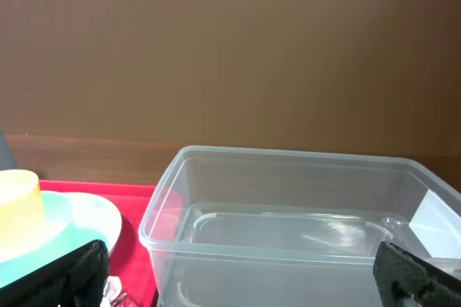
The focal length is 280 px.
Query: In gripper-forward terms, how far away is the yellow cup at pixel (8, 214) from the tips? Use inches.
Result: About 5.6 in
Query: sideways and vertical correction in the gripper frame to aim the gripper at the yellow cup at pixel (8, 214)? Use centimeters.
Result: Left: 22.5 cm, then down: 9.3 cm
